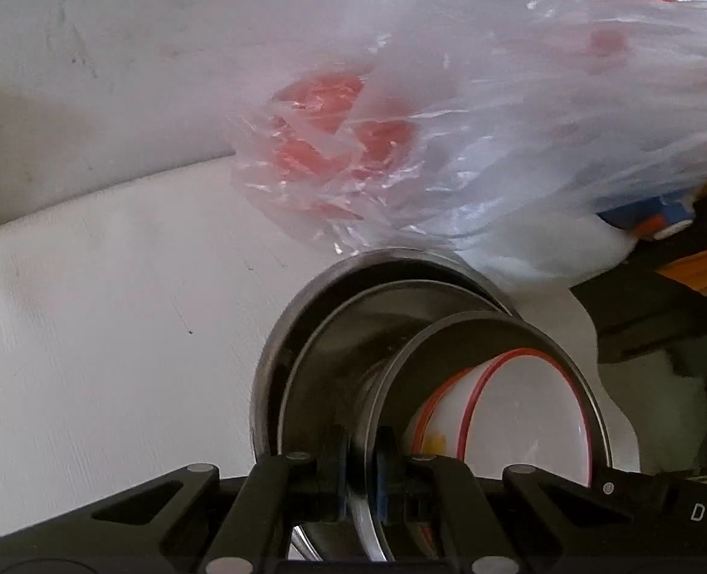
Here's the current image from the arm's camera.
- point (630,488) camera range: 14 cm
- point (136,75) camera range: 15 cm
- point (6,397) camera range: 14 cm
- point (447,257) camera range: 23 cm
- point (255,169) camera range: 23 cm
